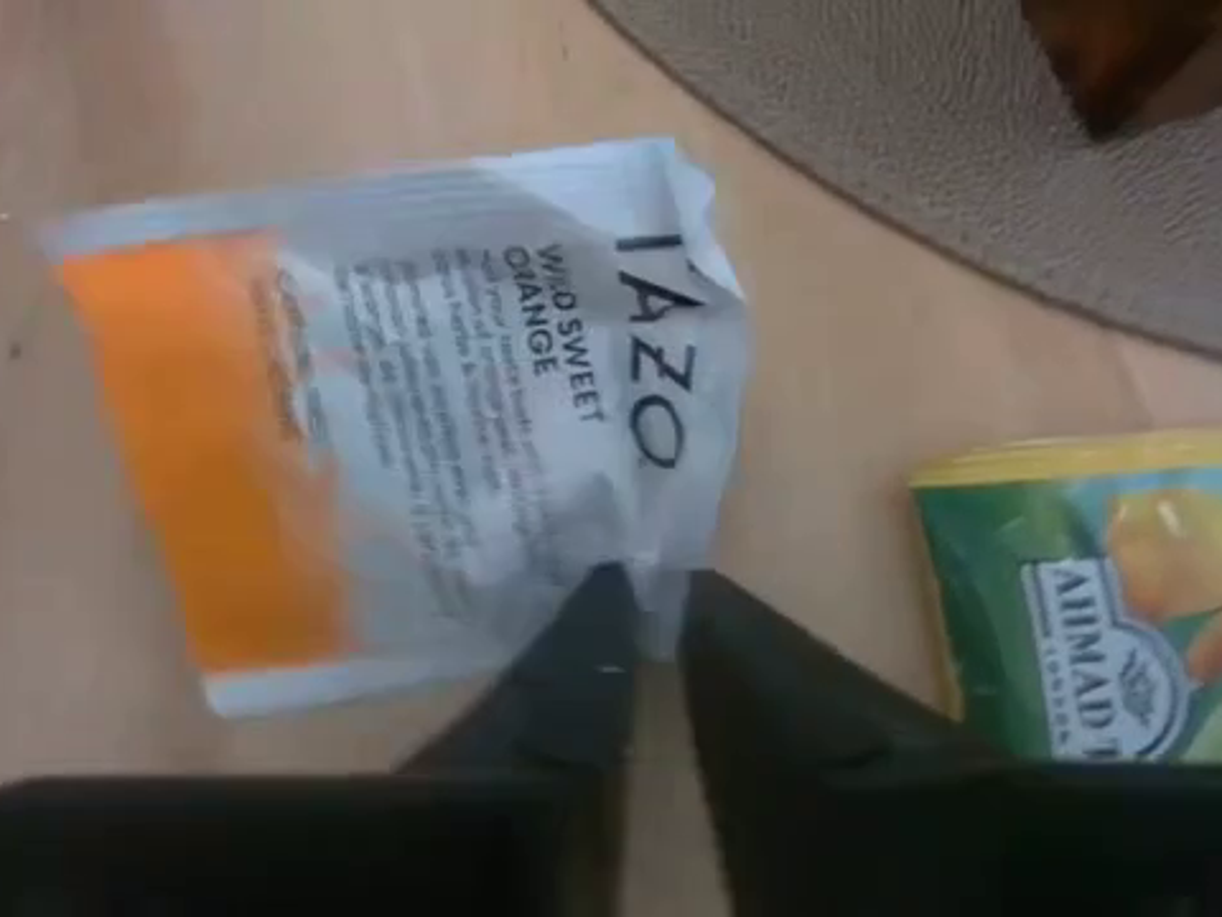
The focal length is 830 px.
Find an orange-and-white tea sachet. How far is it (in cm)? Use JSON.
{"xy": [390, 406], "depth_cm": 9.6}
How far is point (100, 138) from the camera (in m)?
0.101
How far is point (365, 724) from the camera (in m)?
0.093
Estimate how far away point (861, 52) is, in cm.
10.3
